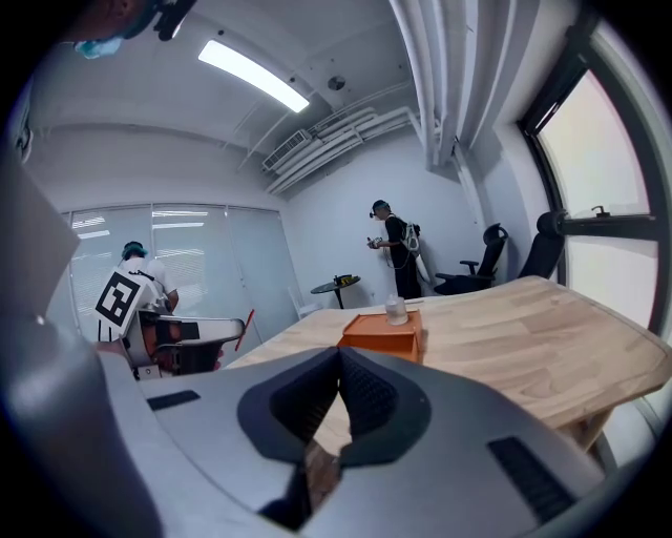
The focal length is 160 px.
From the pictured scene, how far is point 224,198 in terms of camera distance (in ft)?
6.829

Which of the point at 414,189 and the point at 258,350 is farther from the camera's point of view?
the point at 414,189

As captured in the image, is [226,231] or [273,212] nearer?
[226,231]

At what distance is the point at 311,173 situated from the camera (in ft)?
9.099

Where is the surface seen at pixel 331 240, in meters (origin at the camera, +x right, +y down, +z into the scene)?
(-0.127, -0.482, 2.708)

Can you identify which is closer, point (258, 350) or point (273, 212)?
point (258, 350)

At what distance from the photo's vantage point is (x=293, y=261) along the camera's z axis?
3.103 metres

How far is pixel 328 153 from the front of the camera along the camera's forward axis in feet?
7.158

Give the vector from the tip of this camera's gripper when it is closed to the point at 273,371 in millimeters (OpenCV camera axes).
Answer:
(-26, -1, -37)

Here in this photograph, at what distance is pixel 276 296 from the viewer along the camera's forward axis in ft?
8.562

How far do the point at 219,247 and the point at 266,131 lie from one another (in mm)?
2049

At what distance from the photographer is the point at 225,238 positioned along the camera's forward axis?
6.756ft

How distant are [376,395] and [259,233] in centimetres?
291.6

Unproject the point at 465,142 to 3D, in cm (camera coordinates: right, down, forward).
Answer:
(144.3, -143.0, 122.8)

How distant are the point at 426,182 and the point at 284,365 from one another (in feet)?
8.378

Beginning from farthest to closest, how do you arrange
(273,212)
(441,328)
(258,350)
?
(273,212)
(258,350)
(441,328)

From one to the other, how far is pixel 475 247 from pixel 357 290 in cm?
186.0

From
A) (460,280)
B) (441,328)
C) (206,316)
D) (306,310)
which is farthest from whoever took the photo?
(306,310)

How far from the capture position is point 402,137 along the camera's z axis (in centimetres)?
192.9

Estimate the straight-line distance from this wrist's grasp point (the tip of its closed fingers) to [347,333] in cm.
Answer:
44.4

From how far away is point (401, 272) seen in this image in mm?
1925

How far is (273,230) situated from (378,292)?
85.46 inches

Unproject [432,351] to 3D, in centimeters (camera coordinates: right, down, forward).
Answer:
(26.5, 23.7, 38.4)

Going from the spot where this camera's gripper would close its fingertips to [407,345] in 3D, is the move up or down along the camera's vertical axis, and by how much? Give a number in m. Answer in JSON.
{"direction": "down", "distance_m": 0.173}

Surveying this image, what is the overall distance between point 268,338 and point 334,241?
6.387 feet

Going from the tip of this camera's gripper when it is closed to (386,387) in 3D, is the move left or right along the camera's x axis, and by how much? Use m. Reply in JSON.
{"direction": "right", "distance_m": 0.030}

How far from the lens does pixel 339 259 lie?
2685 mm
